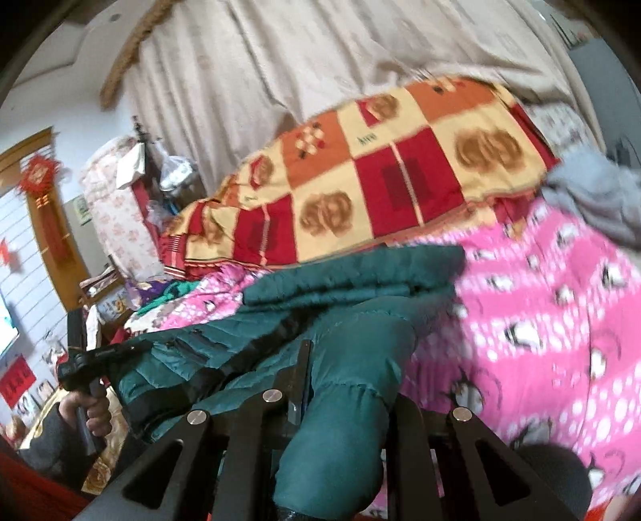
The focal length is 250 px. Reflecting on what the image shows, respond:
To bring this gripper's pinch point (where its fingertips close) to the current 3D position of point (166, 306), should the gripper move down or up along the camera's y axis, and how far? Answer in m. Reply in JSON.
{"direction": "down", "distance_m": 0.044}

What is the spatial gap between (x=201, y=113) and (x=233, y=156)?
1.220 ft

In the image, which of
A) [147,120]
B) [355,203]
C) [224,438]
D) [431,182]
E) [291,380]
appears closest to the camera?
[224,438]

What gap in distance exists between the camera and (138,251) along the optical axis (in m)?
1.409

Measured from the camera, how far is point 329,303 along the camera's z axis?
1.344 feet

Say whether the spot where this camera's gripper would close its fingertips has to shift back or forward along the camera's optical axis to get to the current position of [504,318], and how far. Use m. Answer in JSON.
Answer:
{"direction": "forward", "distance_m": 0.128}

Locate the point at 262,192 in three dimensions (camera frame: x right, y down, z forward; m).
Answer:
(-0.241, -0.365, 0.918)

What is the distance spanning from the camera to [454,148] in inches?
20.58

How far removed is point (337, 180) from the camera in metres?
0.733

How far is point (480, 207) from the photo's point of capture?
0.495 m

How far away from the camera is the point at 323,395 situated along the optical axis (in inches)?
3.06

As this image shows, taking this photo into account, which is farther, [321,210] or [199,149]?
[199,149]

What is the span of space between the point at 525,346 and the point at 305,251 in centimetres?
68.7

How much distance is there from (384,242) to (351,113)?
1.531 ft

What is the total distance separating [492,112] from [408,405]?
2.469 ft

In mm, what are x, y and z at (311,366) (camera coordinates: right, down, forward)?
(-5, 34, 99)

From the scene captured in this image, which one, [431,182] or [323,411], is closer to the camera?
[323,411]

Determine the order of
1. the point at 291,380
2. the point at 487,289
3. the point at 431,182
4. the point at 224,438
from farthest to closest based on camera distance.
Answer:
1. the point at 431,182
2. the point at 487,289
3. the point at 291,380
4. the point at 224,438

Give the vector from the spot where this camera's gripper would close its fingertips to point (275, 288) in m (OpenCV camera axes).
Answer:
(-0.089, -0.029, 0.332)

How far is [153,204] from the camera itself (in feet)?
3.648

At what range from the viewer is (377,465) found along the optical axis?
58 mm

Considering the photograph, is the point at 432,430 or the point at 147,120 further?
the point at 147,120

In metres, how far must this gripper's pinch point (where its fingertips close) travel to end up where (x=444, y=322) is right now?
0.242

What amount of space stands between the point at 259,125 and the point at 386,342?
1358 mm

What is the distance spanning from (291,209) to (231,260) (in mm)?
287

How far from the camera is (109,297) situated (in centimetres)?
121.0

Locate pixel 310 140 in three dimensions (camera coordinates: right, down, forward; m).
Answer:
(-0.045, -0.513, 0.777)
